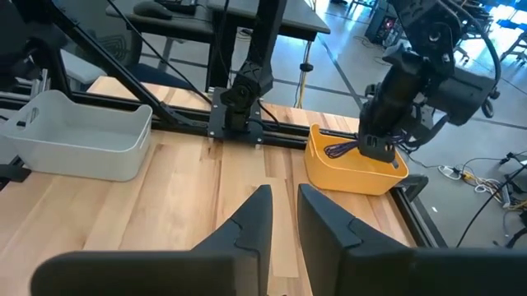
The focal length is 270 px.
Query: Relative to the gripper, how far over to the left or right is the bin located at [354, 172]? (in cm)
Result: Roughly 17.0 centimetres to the right.
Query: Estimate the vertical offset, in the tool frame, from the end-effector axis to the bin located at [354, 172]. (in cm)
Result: Move the gripper 16.7 centimetres down.
